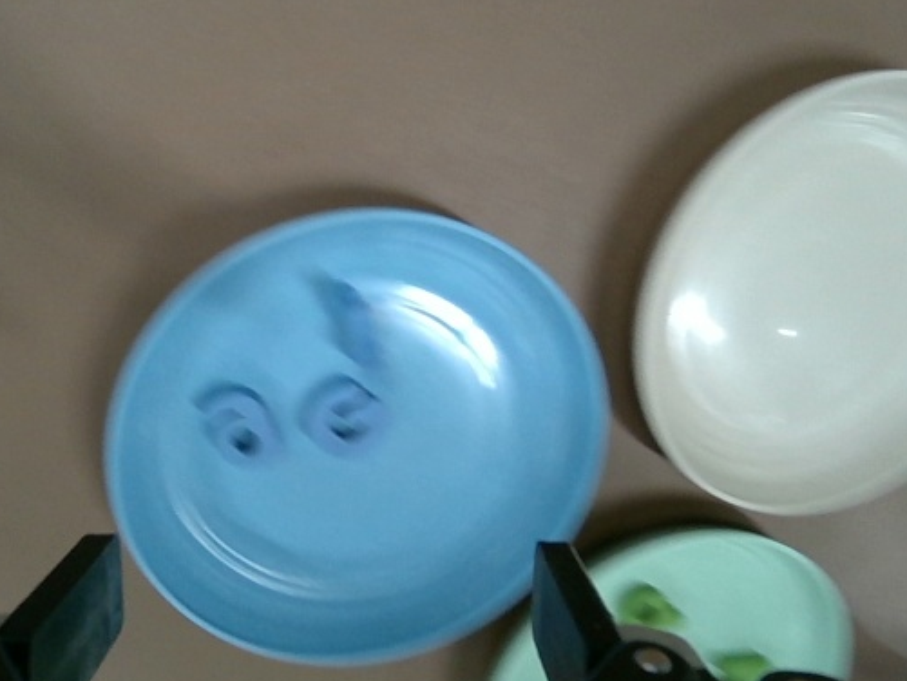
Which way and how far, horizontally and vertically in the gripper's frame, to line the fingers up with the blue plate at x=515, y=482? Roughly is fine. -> It's 7 centimetres to the right and 3 centimetres down in the gripper's frame.
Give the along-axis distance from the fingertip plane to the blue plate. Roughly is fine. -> I'd say 15 centimetres.
